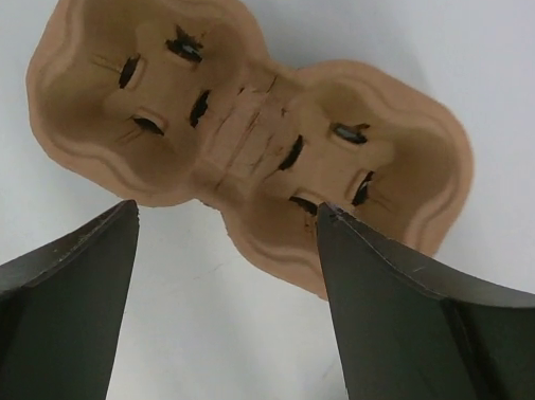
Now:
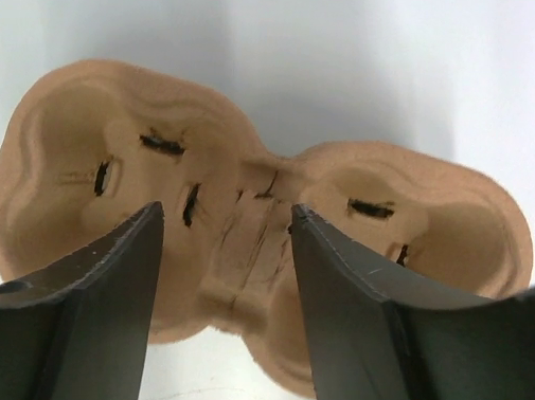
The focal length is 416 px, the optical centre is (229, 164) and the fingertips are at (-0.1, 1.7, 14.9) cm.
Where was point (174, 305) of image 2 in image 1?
[168, 178]
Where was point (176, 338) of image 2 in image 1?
[165, 203]
